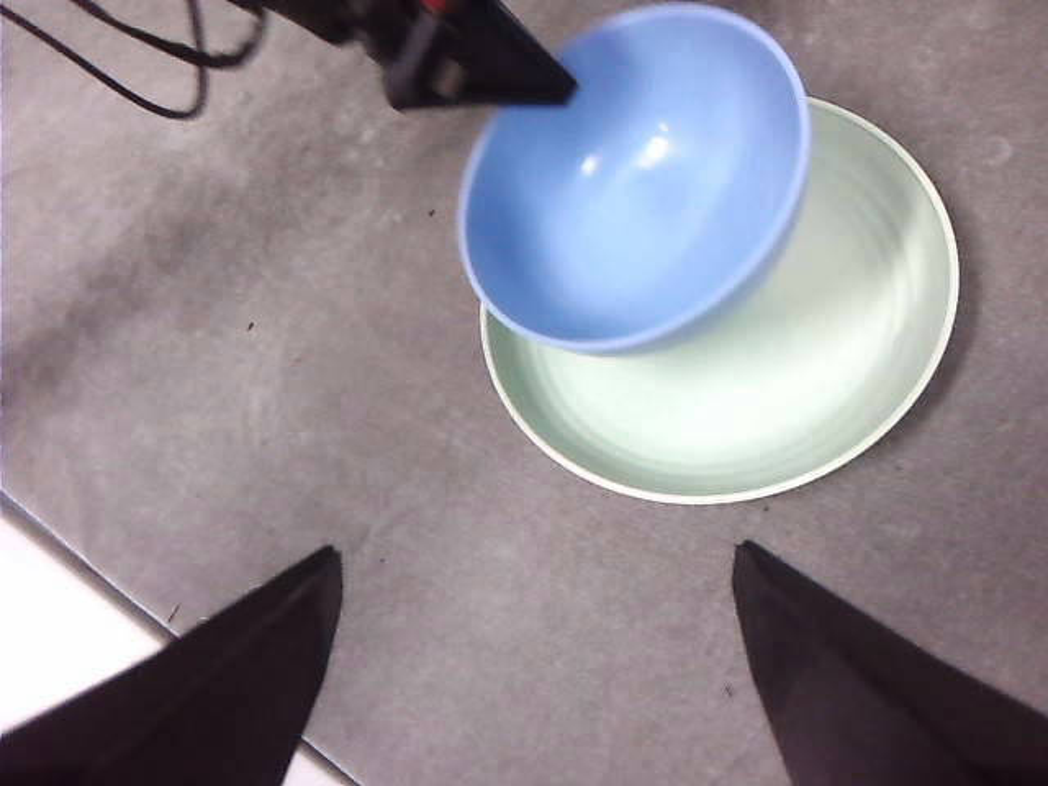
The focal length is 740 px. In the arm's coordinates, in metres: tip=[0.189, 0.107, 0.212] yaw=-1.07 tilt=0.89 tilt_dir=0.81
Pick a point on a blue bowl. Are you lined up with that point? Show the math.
Blue bowl: at (636, 177)
Going straight down, the gripper lands at: (706, 679)
Error right in the picture ~ -0.004 m
Error up in the picture ~ 0.204 m
Picture right, in the arm's axes = (cos(yaw), sin(yaw)) = (cos(-1.07), sin(-1.07)) = (0.480, -0.877)
Picture up, in the arm's axes = (-sin(yaw), cos(yaw)) = (0.877, 0.480)
Move = error right * picture right + error up * picture up = -0.004 * (0.480, -0.877) + 0.204 * (0.877, 0.480) = (0.177, 0.101) m
Goal = tip + move = (0.189, 0.107) + (0.177, 0.101) = (0.366, 0.208) m
Distance to move = sqrt(0.177**2 + 0.101**2) = 0.204 m
Lined up (within 0.02 m)? 0.204 >= 0.02, so no
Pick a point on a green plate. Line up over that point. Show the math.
Green plate: at (819, 393)
Going straight down, the gripper lands at: (706, 679)
Error right in the picture ~ 0.057 m
Error up in the picture ~ 0.108 m
Picture right, in the arm's axes = (cos(yaw), sin(yaw)) = (cos(-1.07), sin(-1.07)) = (0.480, -0.877)
Picture up, in the arm's axes = (-sin(yaw), cos(yaw)) = (0.877, 0.480)
Move = error right * picture right + error up * picture up = 0.057 * (0.480, -0.877) + 0.108 * (0.877, 0.480) = (0.122, 0.002) m
Goal = tip + move = (0.189, 0.107) + (0.122, 0.002) = (0.311, 0.109) m
Distance to move = sqrt(0.122**2 + 0.002**2) = 0.122 m
Lined up to begin with (within 0.02 m)? 0.122 >= 0.02, so no
